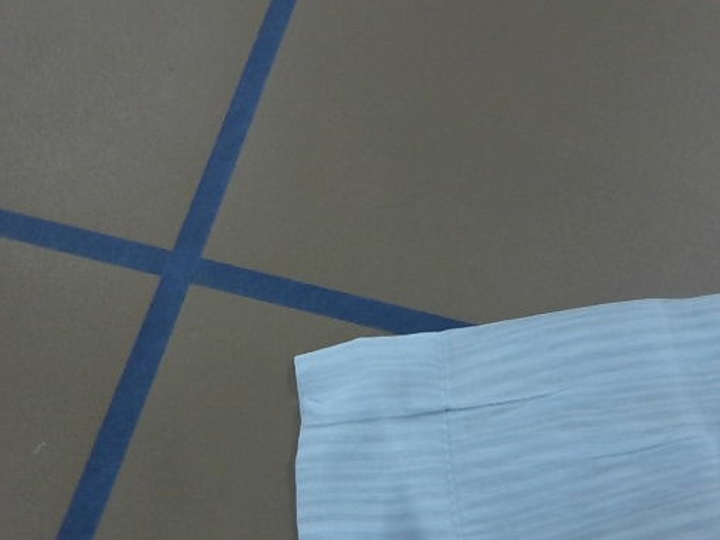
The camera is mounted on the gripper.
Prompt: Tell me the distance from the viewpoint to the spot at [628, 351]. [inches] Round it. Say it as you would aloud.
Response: Eight inches.

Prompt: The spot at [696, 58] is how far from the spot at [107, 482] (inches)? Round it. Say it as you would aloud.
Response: Eleven inches.

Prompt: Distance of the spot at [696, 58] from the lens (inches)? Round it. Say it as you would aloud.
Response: Eleven inches.

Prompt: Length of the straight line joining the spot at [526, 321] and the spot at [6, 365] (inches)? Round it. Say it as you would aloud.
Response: Seven inches.

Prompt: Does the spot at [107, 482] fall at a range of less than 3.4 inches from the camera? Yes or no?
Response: No.

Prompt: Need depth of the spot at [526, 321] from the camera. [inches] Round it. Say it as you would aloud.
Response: Nine inches.

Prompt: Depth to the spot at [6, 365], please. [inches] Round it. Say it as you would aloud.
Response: Eight inches.

